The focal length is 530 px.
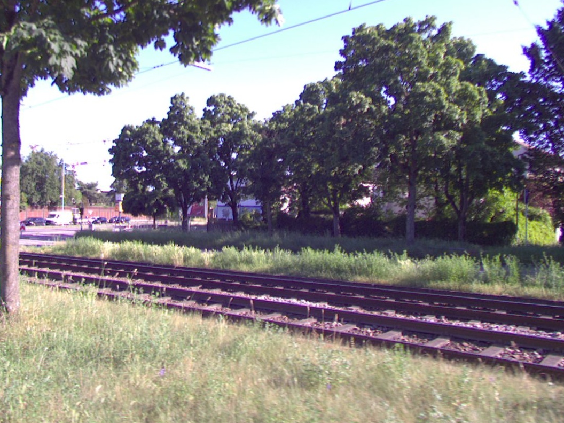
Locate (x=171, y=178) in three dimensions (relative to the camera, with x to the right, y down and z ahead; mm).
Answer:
(-8742, -2535, 41156)

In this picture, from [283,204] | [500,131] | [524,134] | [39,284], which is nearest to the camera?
[39,284]

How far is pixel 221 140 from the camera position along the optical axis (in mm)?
46264

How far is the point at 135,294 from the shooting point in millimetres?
11204

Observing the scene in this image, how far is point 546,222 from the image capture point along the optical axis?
4700 cm

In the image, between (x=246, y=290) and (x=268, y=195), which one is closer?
(x=246, y=290)

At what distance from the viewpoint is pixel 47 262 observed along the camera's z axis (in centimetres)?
1907

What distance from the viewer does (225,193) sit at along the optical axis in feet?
157

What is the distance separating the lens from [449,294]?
11.5 metres

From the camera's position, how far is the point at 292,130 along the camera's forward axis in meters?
47.4

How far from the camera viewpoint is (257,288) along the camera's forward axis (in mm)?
11432

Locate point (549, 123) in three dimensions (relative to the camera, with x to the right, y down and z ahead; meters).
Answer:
(16.87, -5.52, 37.54)

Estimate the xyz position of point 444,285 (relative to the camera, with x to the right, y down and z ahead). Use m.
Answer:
(3.30, 1.50, 11.81)

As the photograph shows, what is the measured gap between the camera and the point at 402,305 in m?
9.64

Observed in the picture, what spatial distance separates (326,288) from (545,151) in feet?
98.3

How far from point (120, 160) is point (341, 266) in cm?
3349

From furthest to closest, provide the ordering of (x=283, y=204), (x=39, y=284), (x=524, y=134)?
(x=283, y=204) > (x=524, y=134) > (x=39, y=284)

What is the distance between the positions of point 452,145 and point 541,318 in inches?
746

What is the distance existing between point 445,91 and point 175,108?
77.2 feet

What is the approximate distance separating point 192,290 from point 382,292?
3937mm

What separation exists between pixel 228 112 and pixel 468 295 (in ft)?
133

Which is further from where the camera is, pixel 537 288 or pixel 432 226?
pixel 432 226

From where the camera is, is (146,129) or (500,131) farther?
(146,129)
